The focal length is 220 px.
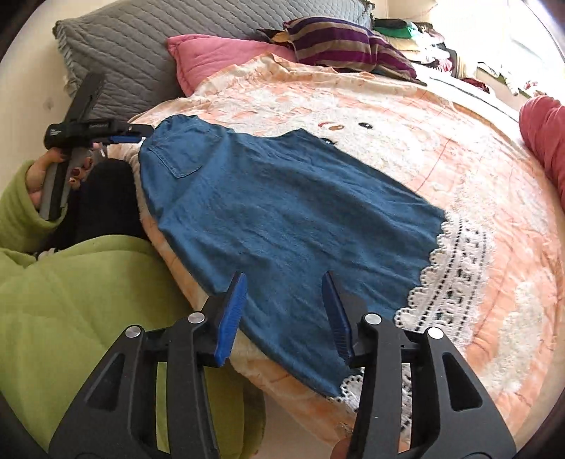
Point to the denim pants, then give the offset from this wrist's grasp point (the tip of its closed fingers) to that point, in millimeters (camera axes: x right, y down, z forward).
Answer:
[283,212], offset (0, -49, 74)

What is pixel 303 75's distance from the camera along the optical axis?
0.588 m

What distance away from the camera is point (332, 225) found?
0.617ft

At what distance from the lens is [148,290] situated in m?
0.213

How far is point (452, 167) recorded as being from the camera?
267mm

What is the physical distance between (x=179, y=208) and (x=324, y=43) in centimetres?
79.5

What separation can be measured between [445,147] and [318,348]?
1.335 ft

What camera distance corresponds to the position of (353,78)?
522 millimetres

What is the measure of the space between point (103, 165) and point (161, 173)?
0.739ft

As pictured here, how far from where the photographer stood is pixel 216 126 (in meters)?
0.346

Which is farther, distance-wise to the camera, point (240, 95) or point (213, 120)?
point (240, 95)

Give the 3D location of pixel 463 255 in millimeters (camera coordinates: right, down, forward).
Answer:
(162, 27, 143)

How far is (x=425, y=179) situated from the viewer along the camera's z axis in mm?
252

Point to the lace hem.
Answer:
[456,261]

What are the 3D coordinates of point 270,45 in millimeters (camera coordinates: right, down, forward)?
(-49, -743, 666)

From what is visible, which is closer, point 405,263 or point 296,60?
point 405,263

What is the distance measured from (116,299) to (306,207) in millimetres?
228

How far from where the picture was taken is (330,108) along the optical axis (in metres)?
0.432

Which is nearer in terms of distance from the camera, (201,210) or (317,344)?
(317,344)
